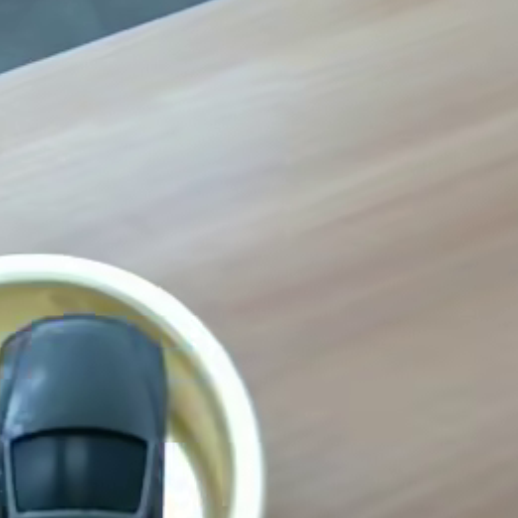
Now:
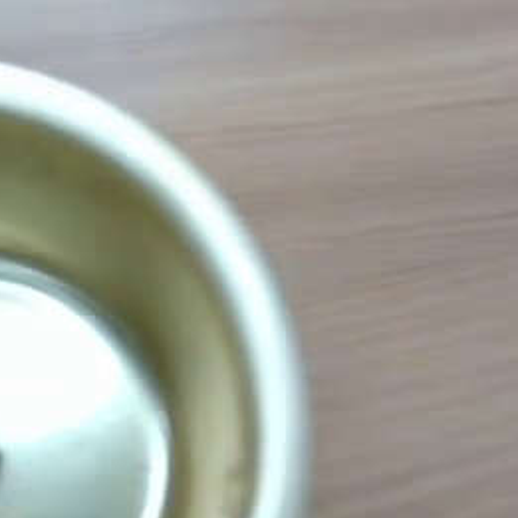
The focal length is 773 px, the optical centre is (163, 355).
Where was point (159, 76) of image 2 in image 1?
[167, 233]
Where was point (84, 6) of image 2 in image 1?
[107, 199]
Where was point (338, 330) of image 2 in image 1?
[331, 384]
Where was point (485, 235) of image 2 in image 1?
[439, 289]
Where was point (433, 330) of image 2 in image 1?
[409, 369]
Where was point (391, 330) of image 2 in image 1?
[374, 376]
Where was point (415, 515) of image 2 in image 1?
[419, 513]
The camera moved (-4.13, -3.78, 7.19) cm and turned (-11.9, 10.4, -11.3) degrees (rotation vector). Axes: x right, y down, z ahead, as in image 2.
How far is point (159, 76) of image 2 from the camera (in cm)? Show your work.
Match in image 1: (167, 233)
Lens distortion: small
Corrected for the turn = (167, 233) rotated by (11.9, -10.4, 11.3) degrees = (64, 47)
Disparity in x = 64 − 159 = -95 px
Pixels from centre = 64 − 163 = -99 px
Depth = (focal length × move right − pixels from centre × move ahead) ÷ disparity = (773 × (-4.13) − (-99) × 7.19) ÷ (-95) = (-3192.49 − (-711.81)) ÷ (-95) = -2480.68 ÷ (-95) = 26.1 cm
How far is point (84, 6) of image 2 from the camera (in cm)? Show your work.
Match in image 1: (107, 199)
Lens distortion: small
Corrected for the turn = (107, 199) rotated by (11.9, -10.4, 11.3) degrees = (6, -8)
Disparity in x = 6 − 84 = -78 px
Pixels from centre = 6 − 163 = -157 px
Depth = (focal length × move right − pixels from centre × move ahead) ÷ disparity = (773 × (-4.13) − (-157) × 7.19) ÷ (-78) = (-3192.49 − (-1128.83)) ÷ (-78) = -2063.66 ÷ (-78) = 26.5 cm
